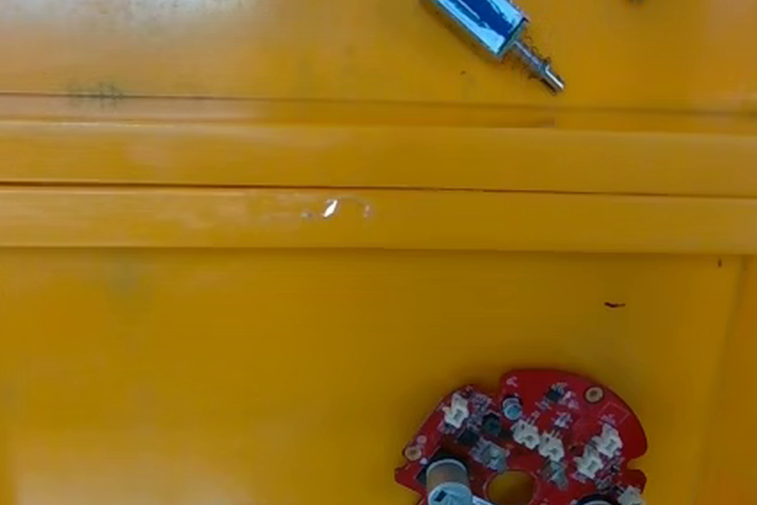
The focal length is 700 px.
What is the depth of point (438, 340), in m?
0.256
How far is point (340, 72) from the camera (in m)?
0.225
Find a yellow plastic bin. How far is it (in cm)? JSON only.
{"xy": [185, 216], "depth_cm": 17.4}
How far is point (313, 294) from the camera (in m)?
0.249
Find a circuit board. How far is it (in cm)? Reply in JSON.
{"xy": [569, 440], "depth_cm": 25.9}
